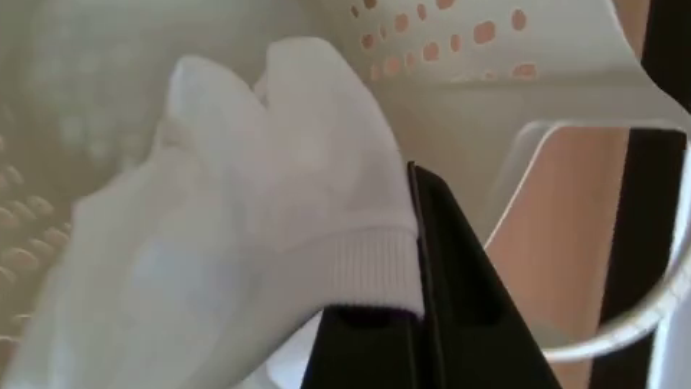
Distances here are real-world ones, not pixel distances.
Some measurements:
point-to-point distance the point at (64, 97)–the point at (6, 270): 177 mm
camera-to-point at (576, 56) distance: 264 mm
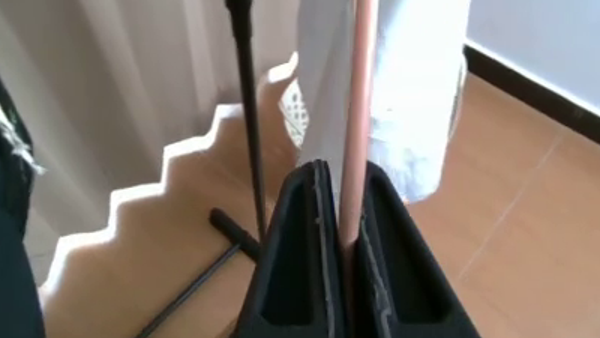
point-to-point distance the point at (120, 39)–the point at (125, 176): 375 mm
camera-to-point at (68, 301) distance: 1155 mm
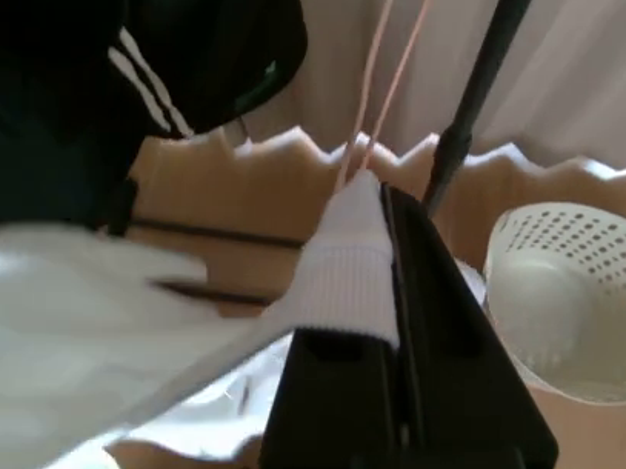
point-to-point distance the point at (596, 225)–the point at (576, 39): 396 mm
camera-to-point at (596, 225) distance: 1032 mm
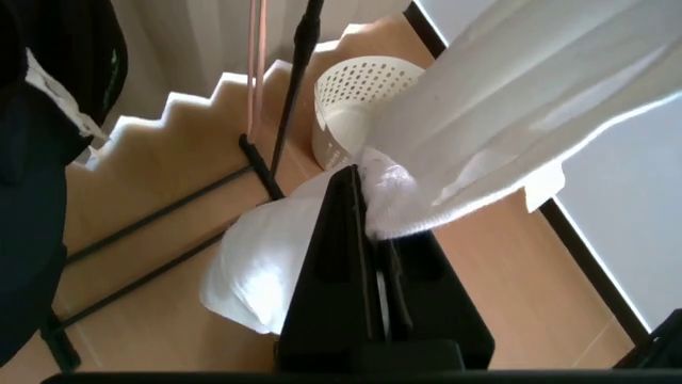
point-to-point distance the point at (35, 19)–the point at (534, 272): 1662 mm
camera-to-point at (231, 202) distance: 1189 mm
